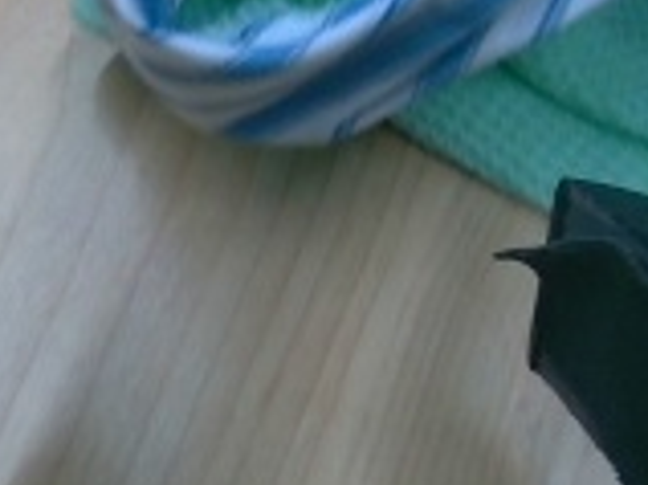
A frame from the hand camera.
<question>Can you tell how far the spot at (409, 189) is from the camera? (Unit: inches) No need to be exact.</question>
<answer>5 in</answer>
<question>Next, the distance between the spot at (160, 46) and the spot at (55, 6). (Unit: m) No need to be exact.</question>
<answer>0.04 m</answer>
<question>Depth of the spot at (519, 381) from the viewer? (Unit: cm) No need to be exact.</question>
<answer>12 cm</answer>
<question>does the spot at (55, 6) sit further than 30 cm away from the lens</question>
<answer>No</answer>
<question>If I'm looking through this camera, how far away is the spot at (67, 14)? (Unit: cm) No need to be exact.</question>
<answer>15 cm</answer>
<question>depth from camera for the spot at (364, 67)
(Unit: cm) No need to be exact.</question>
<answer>12 cm</answer>
